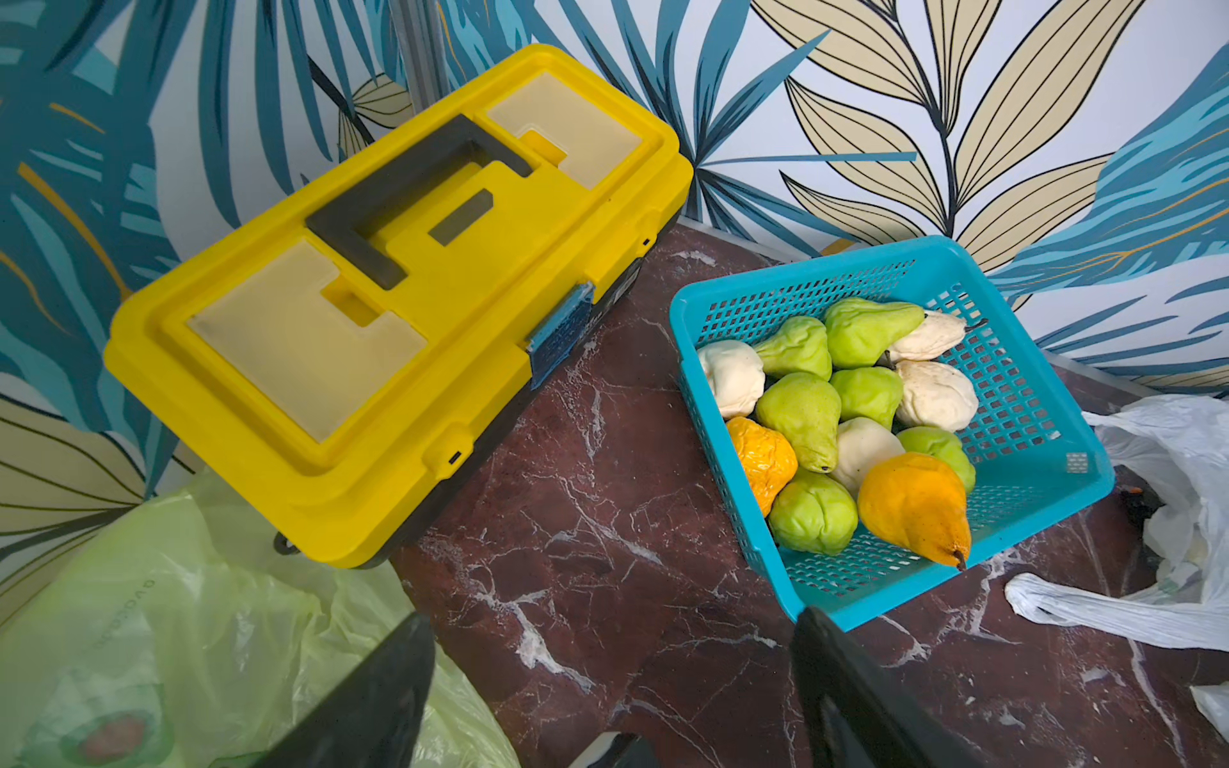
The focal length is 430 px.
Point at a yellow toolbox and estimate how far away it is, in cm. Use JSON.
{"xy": [399, 299], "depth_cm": 23.6}
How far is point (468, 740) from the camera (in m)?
0.282
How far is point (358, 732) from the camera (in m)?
0.067
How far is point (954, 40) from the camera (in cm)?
36.0
